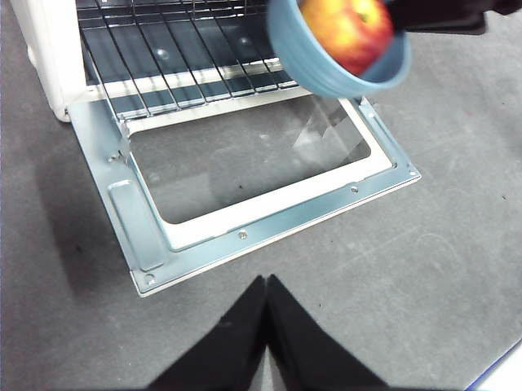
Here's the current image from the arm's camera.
How far is the blue bowl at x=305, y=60 in front of your fingers, counting only the gripper's forward direction in cm?
Around 18.1 centimeters.

The apple — depth in cm?
Around 27.4 centimeters.

How far left/right must the TCP travel to sit in line with the blue bowl in cm?
2.6 centimeters right.

pointing at the apple: required horizontal and vertical move
In cm, please.
6.2 centimeters right, 9.0 centimeters up.

